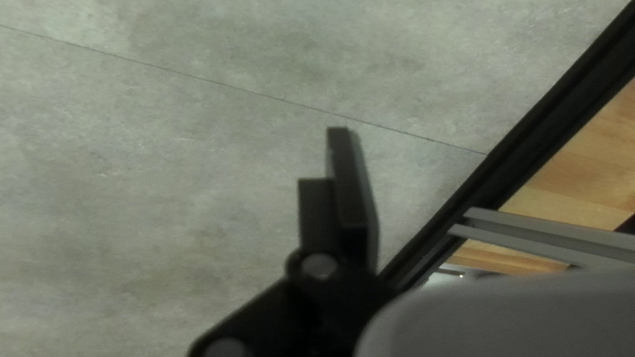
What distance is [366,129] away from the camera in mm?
345

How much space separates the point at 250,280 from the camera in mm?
446

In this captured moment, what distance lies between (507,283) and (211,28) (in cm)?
22.7

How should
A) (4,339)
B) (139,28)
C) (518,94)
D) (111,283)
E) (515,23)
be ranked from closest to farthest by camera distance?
(139,28)
(515,23)
(518,94)
(111,283)
(4,339)

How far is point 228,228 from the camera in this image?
0.398 metres

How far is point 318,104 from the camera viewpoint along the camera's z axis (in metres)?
0.326

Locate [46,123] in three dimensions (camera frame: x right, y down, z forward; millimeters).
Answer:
(-139, -28, 312)

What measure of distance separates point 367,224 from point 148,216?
28.7cm

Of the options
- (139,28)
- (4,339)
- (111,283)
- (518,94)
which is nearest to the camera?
(139,28)

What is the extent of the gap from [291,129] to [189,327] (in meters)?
0.222

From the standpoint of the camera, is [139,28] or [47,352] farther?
[47,352]

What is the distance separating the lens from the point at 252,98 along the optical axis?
0.317 m

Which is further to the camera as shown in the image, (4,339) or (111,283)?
(4,339)

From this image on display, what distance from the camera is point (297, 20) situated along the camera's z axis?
28.4cm

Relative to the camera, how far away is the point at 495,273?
0.482 meters

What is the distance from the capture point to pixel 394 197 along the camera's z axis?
0.396 metres

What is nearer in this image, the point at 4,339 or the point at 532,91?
the point at 532,91

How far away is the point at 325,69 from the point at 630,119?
0.197 m

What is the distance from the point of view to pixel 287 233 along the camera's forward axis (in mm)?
410

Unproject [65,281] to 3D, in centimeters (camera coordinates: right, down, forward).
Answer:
(-17.1, 7.0, 41.9)

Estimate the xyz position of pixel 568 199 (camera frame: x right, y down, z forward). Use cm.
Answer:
(17.3, 1.4, 43.0)

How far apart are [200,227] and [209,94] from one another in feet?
0.370

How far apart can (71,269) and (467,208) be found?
0.262 metres
